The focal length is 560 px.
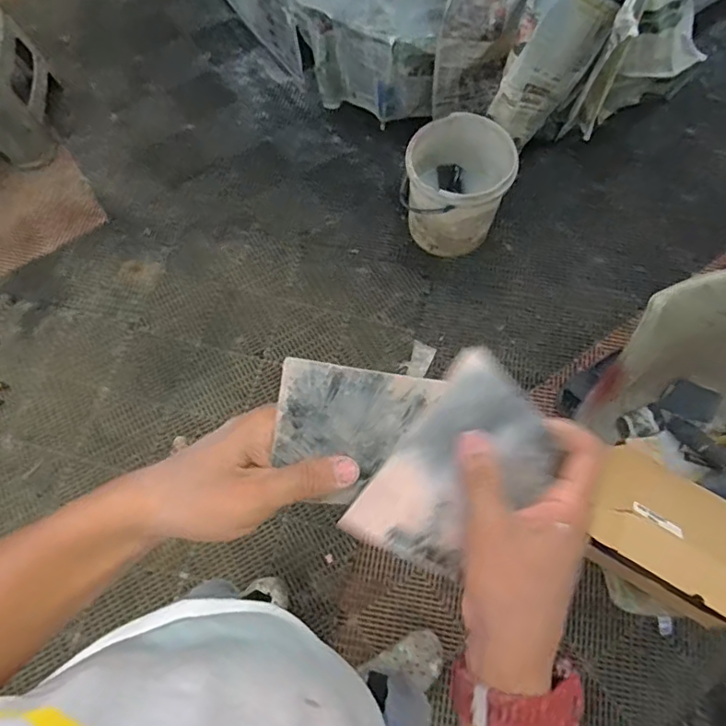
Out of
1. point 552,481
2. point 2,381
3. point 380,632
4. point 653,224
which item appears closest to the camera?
point 552,481

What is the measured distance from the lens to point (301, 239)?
1.687 meters

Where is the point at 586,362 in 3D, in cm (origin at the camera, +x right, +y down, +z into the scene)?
(63.6, -0.1, 158.6)

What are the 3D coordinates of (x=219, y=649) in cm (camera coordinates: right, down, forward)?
(-10.2, 20.5, 39.8)

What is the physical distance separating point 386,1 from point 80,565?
150.9 centimetres

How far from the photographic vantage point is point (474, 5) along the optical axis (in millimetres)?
1364

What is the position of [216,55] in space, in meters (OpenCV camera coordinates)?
(-0.525, -1.105, 2.003)

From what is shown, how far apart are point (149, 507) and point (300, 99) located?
1.892m

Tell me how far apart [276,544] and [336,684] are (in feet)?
3.440

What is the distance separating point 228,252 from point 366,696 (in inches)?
58.53

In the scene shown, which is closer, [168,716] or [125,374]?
[168,716]

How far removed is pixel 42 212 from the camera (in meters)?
1.788

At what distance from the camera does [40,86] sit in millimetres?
1882

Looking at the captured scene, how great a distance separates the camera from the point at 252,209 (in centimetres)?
186.7

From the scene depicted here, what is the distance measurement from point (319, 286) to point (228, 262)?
0.951ft

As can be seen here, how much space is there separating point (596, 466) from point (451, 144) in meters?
1.445

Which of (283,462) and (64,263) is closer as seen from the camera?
(283,462)

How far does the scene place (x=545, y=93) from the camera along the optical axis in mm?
1584

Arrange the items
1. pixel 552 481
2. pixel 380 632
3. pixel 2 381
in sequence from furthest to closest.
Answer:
pixel 2 381 > pixel 380 632 > pixel 552 481

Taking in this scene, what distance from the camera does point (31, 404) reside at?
5.182 feet

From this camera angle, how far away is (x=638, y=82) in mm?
1737

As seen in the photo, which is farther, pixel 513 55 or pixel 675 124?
pixel 675 124

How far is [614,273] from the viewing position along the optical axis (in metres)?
1.731
